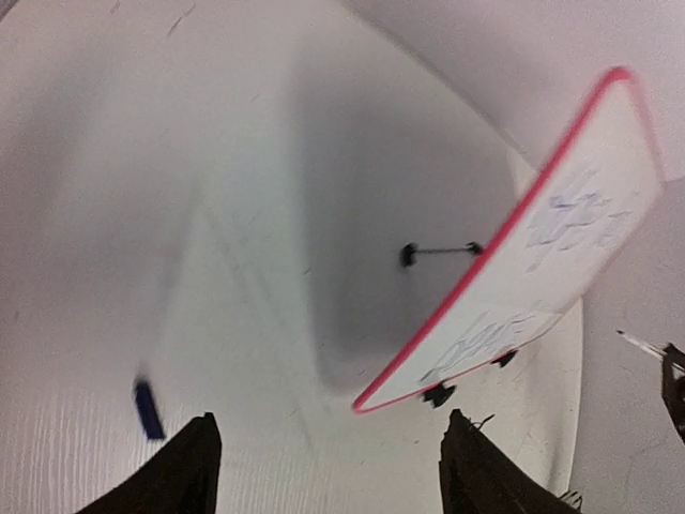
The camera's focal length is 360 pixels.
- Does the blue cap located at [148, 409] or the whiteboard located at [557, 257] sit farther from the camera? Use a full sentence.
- As for the blue cap located at [148, 409] and the whiteboard located at [557, 257], the farther away is the whiteboard.
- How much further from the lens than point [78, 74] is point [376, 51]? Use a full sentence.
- Relative to the camera, point [376, 51] is deeper than point [78, 74] by 215 mm.
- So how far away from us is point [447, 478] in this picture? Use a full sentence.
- In camera coordinates, point [447, 478] has a depth of 86 mm.
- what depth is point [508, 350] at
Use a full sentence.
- Point [508, 350] has a depth from the camera of 425 mm.
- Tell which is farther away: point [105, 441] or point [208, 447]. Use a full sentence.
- Of point [105, 441] and point [208, 447], the one with the larger depth is point [105, 441].
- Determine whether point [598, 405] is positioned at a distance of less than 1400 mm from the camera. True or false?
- True.
